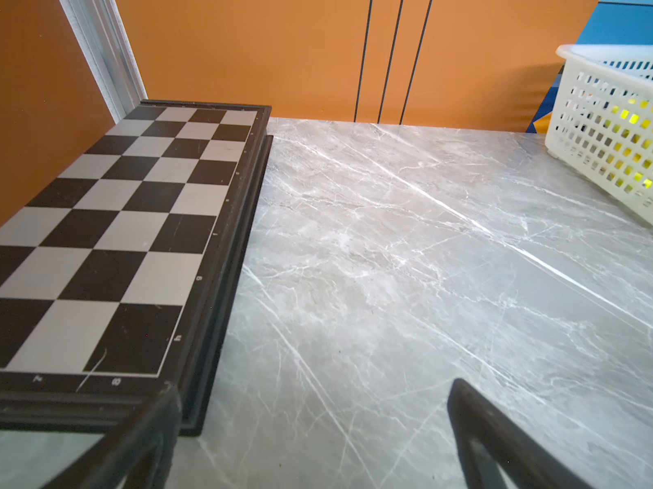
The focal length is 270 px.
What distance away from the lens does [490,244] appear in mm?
255

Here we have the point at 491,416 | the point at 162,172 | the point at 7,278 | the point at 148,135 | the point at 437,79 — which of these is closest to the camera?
the point at 491,416

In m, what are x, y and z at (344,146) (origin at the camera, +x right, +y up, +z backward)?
(0.022, 0.120, -0.357)

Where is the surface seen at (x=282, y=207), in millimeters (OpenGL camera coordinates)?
(-44, 35, -270)

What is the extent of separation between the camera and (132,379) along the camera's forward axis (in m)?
0.125

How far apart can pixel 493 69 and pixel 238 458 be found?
503 millimetres

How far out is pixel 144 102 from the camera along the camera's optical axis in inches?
12.63

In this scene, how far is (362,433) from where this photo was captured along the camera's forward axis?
0.495ft

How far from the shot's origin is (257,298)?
0.200 meters

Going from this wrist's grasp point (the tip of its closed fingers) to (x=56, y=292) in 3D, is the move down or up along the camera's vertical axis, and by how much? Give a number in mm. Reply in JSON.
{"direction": "up", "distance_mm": 23}

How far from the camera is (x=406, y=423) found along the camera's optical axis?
0.511ft

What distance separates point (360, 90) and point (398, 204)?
8.39 inches

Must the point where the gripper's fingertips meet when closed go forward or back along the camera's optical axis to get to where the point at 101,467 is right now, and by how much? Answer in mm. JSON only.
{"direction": "back", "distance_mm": 38}

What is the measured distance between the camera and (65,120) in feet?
1.002

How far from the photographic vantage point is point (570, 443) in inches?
6.14

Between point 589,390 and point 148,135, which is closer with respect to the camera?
point 589,390

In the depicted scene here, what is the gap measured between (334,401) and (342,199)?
179mm

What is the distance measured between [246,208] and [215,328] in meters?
0.113

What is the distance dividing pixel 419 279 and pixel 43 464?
9.55 inches

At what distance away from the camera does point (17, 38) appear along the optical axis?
0.253 metres

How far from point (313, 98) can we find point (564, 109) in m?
0.319

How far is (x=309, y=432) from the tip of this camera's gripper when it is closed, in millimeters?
70

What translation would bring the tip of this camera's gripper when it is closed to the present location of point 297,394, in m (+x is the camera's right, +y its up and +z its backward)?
(-0.014, -0.033, -0.065)

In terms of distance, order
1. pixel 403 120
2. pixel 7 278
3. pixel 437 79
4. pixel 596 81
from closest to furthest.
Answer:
pixel 7 278
pixel 596 81
pixel 437 79
pixel 403 120

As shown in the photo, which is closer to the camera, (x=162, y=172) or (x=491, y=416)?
(x=491, y=416)

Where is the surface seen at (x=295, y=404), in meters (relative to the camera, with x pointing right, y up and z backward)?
(-0.018, -0.085, -0.157)
